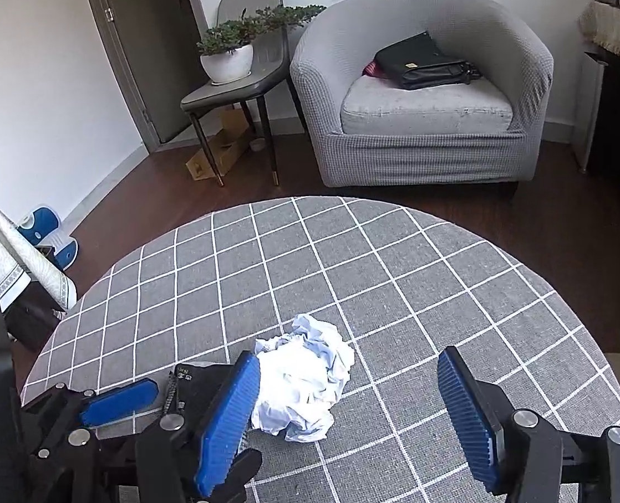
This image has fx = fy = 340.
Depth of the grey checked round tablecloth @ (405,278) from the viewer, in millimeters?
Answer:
224 mm
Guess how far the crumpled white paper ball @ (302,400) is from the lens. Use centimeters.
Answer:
15 cm
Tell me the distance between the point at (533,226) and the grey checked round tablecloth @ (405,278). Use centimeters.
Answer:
90 cm
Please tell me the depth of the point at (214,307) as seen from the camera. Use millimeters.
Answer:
248 mm
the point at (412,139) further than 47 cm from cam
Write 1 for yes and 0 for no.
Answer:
1
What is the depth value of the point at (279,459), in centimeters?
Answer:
16 cm
